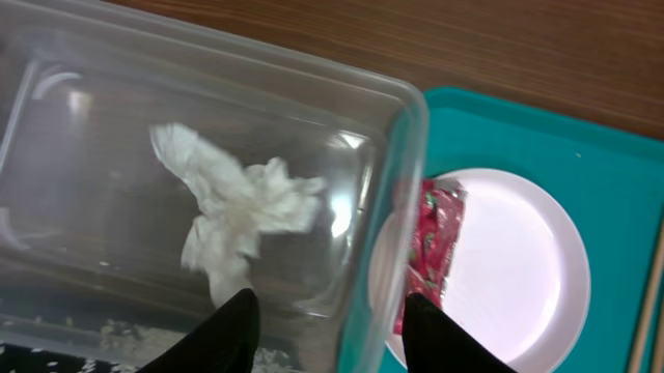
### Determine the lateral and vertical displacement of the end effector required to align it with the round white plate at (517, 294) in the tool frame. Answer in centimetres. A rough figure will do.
right: 16 centimeters; down: 14 centimeters

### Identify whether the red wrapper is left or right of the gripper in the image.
right

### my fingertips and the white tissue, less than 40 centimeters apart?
yes

